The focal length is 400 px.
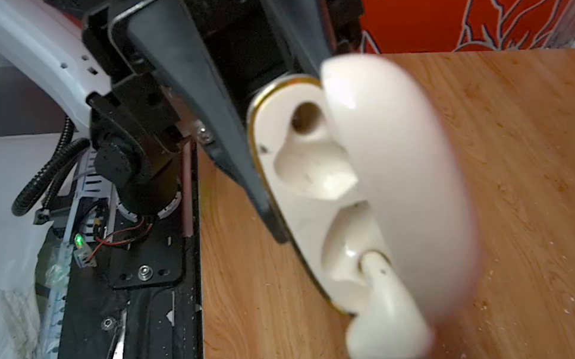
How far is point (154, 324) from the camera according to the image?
1.208ft

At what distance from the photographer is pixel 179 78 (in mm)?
113

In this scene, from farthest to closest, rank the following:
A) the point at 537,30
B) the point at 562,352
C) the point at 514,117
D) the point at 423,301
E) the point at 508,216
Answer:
the point at 537,30 > the point at 514,117 > the point at 508,216 > the point at 562,352 > the point at 423,301

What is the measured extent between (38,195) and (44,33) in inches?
5.34

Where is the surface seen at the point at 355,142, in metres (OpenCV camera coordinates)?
(0.013, -0.007, 0.081)

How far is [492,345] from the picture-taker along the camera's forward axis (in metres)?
0.389

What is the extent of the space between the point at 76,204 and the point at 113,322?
14.3 centimetres

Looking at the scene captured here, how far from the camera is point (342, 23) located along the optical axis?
162mm

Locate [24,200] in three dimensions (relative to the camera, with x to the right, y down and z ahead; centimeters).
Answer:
(-19.6, 1.4, 29.3)

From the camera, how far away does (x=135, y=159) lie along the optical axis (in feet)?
1.089

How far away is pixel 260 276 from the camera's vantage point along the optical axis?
0.408 meters

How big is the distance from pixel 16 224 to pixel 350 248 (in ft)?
1.423

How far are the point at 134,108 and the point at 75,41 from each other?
0.808ft

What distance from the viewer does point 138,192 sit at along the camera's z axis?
1.231 ft

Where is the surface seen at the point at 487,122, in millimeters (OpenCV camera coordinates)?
(295, -80, 596)

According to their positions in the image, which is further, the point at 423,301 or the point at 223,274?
the point at 223,274

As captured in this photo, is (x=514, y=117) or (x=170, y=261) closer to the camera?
(x=170, y=261)

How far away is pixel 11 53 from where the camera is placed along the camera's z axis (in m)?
0.351

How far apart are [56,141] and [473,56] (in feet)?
2.207

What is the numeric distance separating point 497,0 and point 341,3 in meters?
0.719

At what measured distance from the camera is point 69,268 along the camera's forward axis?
0.389 meters

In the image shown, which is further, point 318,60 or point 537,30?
point 537,30

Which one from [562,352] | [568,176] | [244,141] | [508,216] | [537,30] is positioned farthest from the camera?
[537,30]
